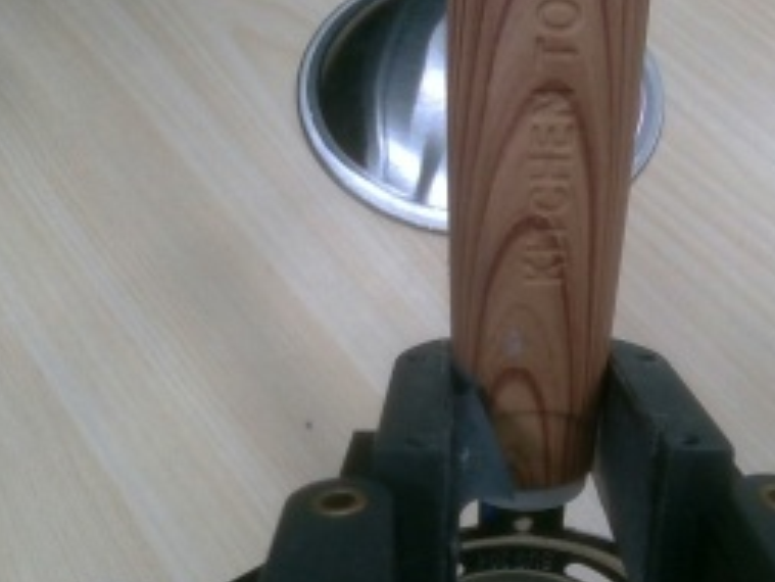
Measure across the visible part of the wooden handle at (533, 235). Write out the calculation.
Real size ≈ 2.2 cm
Edges: (451, 235), (623, 235)
Apparent size = 623 − 451 = 172 px
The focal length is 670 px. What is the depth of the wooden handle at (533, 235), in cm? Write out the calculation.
Distance from the camera = focal length × real size / apparent size = 670 × 2.2 / 172 = 8.6 cm
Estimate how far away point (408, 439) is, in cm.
7.7
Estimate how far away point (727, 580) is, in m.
0.07
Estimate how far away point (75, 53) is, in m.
0.28
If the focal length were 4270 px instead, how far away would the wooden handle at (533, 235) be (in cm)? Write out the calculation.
Distance from the camera = focal length × real size / apparent size = 4270 × 2.2 / 172 = 54.6 cm
